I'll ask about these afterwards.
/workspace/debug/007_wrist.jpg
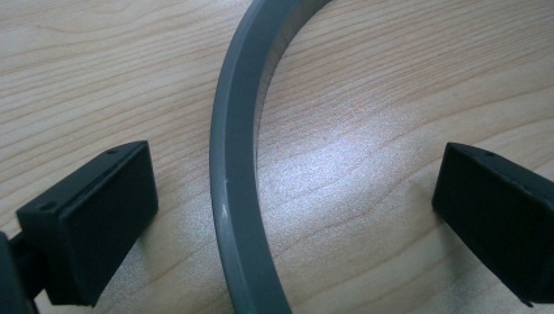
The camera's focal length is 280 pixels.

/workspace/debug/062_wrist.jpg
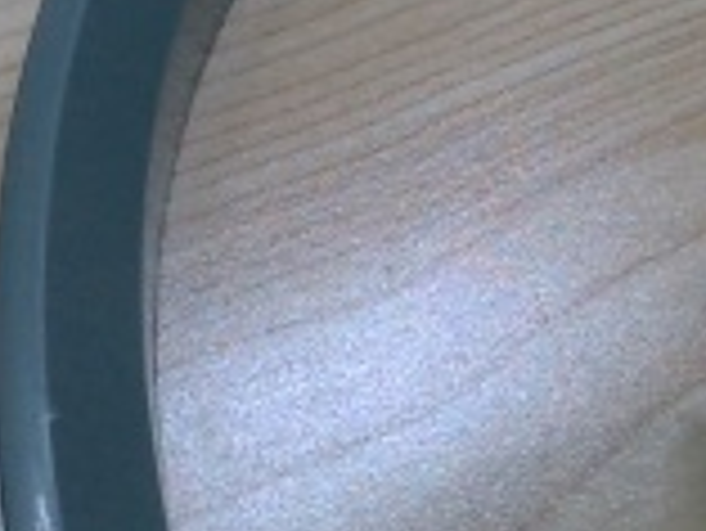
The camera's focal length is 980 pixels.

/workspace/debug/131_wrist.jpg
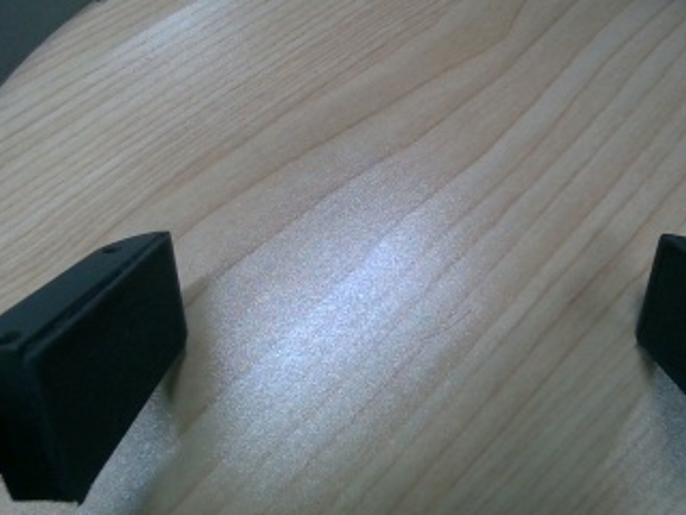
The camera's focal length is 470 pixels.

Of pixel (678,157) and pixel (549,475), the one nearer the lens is pixel (549,475).
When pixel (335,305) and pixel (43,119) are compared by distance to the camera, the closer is pixel (335,305).
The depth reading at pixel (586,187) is 107mm.
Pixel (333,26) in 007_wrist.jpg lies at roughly 128mm from the camera.
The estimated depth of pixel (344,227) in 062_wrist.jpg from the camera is 109mm.
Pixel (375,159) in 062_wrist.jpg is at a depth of 114mm.
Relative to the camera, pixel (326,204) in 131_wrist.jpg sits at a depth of 109mm.
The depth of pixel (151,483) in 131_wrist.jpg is 88mm.
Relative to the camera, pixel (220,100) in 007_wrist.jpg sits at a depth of 83mm.
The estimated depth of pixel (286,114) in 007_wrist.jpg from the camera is 110mm.
